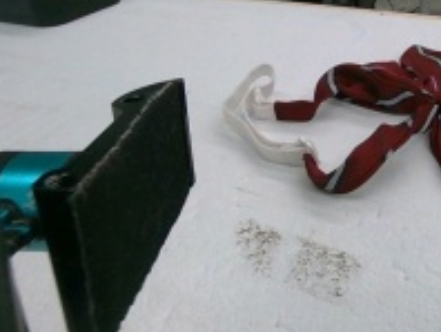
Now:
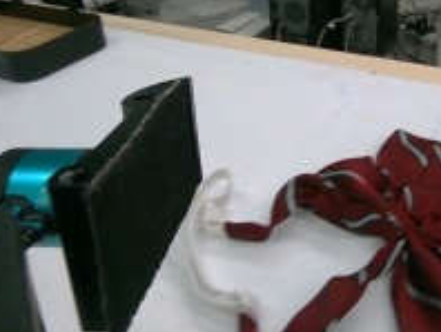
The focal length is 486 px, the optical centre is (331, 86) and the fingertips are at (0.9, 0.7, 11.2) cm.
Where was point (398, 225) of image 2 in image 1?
[431, 96]
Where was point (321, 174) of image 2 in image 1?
[357, 65]
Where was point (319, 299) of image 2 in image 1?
[375, 136]
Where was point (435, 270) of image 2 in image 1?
out of view
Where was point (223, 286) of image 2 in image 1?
[285, 139]
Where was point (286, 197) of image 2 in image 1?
[327, 81]
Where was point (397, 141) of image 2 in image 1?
[415, 51]
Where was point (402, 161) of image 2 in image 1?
[422, 64]
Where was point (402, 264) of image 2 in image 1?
[438, 122]
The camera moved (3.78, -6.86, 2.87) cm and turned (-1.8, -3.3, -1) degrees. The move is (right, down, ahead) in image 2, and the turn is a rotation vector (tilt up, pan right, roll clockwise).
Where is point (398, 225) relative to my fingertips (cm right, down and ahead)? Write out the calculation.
Same point in image 1: (431, 96)
Lens distortion: small
Without the rotation = (431, 96) rotated by (1.8, 3.3, 1) degrees = (460, 83)
Disparity in y = 83 − 225 = -142 px
Pixels from centre = 83 − 86 = -3 px
Depth = (focal length × move down − pixels from centre × move ahead) ÷ disparity = (486 × (-6.86) − (-3) × 2.87) ÷ (-142) = (-3333.96 − (-8.61)) ÷ (-142) = -3325.35 ÷ (-142) = 23.4 cm
Right of the camera = (x − centre x) × depth ÷ focal length = (398 − 331) × 23.4 ÷ 486 = 3.2 cm
Down from the camera = (y − centre y) × depth ÷ focal length = (225 − 86) × 23.4 ÷ 486 = 6.7 cm
Offset = (right, down, depth) − fingertips = (3.2, 6.7, 23.4) − (0.9, 0.7, 11.2) = (2.3, 6.0, 12.2) cm
Would the fingertips close on that exact spot? no
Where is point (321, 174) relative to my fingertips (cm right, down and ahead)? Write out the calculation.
Same point in image 1: (357, 65)
Lens distortion: small
Without the rotation = (357, 65) rotated by (1.8, 3.3, 1) degrees = (386, 50)
Disparity in y = 50 − 174 = -124 px
Pixels from centre = 50 − 86 = -36 px
Depth = (focal length × move down − pixels from centre × move ahead) ÷ disparity = (486 × (-6.86) − (-36) × 2.87) ÷ (-124) = (-3333.96 − (-103.32)) ÷ (-124) = -3230.64 ÷ (-124) = 26.1 cm
Right of the camera = (x − centre x) × depth ÷ focal length = (321 − 331) × 26.1 ÷ 486 = -0.5 cm
Down from the camera = (y − centre y) × depth ÷ focal length = (174 − 86) × 26.1 ÷ 486 = 4.7 cm
Offset = (right, down, depth) − fingertips = (-0.5, 4.7, 26.1) − (0.9, 0.7, 11.2) = (-1.4, 4.0, 14.9) cm
Would the fingertips close on that exact spot? no
